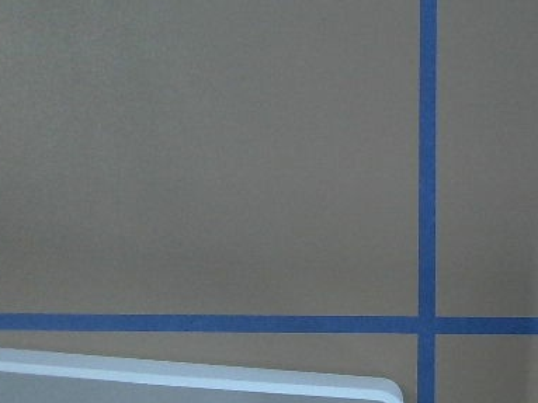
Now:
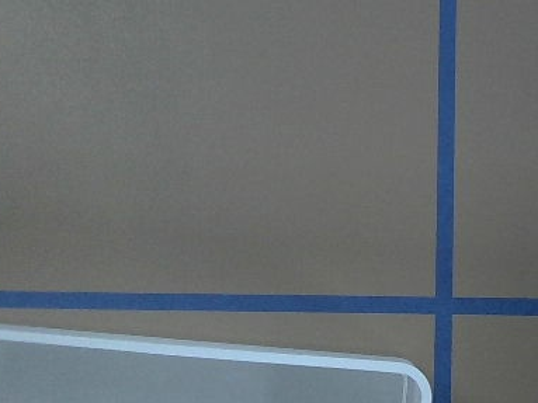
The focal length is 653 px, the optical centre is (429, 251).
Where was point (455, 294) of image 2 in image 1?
[438, 313]
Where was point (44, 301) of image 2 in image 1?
[27, 323]
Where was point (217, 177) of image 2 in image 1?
[198, 198]
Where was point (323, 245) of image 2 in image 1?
[305, 265]
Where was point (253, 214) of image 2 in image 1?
[235, 234]
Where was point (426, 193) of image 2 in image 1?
[408, 212]
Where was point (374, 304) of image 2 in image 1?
[356, 324]
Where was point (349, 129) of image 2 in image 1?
[330, 149]
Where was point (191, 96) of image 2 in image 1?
[172, 116]
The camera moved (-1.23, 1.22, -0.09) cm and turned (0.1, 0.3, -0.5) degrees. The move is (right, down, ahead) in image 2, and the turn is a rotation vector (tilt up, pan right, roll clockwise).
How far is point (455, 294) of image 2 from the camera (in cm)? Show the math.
Match in image 1: (438, 313)
Lens distortion: small
Without the rotation = (438, 313) rotated by (-0.1, -0.3, 0.5) degrees = (434, 314)
Parallax in x = 434 - 455 = -21 px
Pixels from centre = 434 - 429 = 5 px
Depth = (focal length * move right - pixels from centre * move ahead) / parallax = (653 * (-1.23) - 5 * (-0.09)) / (-21) = (-803.19 - (-0.45)) / (-21) = -802.74 / (-21) = 38.2 cm
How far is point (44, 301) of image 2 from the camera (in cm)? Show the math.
Match in image 1: (27, 323)
Lens distortion: small
Without the rotation = (27, 323) rotated by (-0.1, -0.3, 0.5) degrees = (22, 321)
Parallax in x = 22 - 44 = -22 px
Pixels from centre = 22 - 429 = -407 px
Depth = (focal length * move right - pixels from centre * move ahead) / parallax = (653 * (-1.23) - (-407) * (-0.09)) / (-22) = (-803.19 - 36.63) / (-22) = -839.82 / (-22) = 38.2 cm
